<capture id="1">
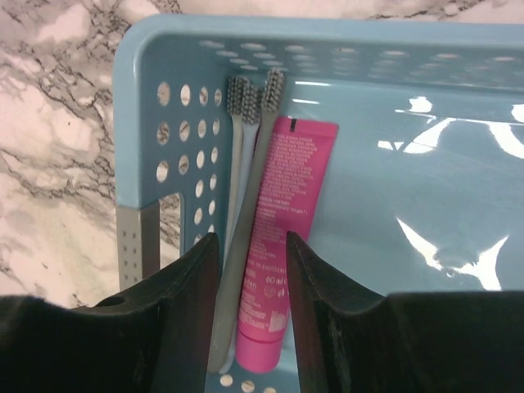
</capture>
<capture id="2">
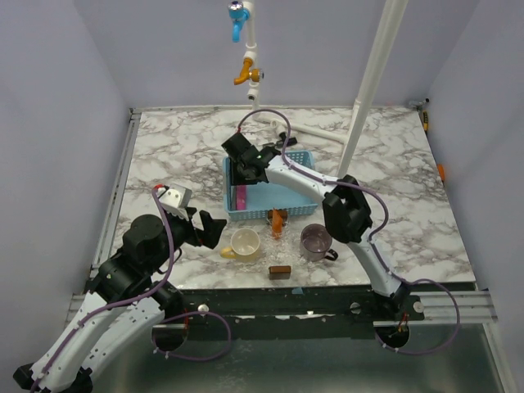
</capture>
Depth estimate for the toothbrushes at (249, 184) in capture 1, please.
approx. 6.8 inches
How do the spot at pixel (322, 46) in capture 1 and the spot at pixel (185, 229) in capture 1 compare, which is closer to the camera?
the spot at pixel (322, 46) in capture 1
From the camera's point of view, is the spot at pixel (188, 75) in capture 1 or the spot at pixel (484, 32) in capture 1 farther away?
the spot at pixel (188, 75) in capture 1
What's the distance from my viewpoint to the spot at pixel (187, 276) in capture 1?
approx. 3.6 inches
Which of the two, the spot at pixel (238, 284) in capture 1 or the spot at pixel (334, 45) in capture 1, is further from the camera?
the spot at pixel (238, 284) in capture 1
